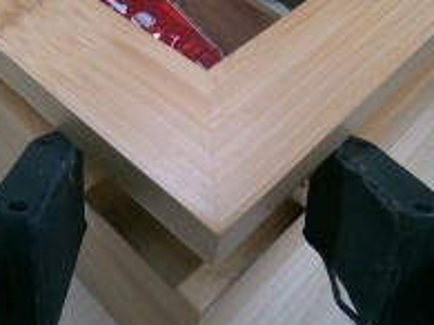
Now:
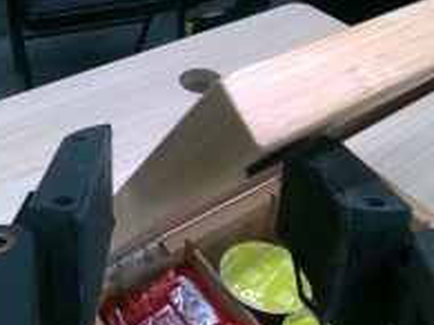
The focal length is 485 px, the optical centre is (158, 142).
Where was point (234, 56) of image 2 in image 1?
out of view
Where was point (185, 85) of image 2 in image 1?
out of view
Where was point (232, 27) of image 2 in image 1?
out of view
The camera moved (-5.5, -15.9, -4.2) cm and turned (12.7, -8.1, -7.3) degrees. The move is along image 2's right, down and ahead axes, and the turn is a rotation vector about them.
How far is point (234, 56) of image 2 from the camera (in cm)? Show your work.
Match in image 1: out of view, so can't triangulate
Depth ~ 58.6 cm
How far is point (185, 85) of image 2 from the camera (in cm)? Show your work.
Match in image 1: out of view, so can't triangulate
Depth ~ 54.4 cm
